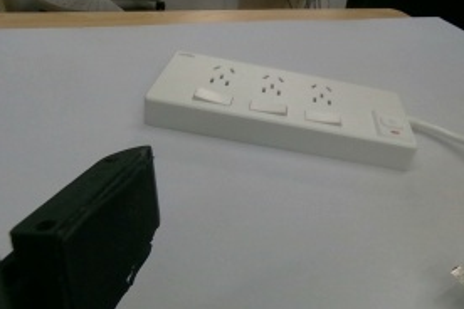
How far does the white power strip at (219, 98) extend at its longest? 8.3 inches
